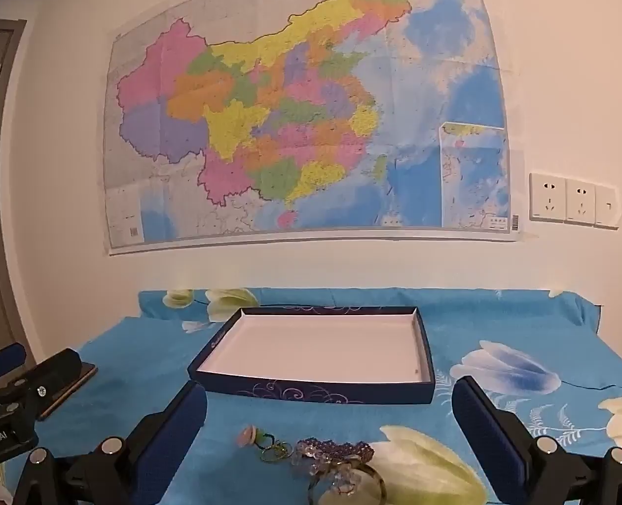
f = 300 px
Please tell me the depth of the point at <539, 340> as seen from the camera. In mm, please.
367

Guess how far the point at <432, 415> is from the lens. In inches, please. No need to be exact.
10

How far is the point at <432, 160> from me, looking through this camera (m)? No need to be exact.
0.48

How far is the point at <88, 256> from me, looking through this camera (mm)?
707

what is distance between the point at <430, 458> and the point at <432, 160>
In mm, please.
453

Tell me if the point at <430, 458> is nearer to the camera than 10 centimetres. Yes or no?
No.

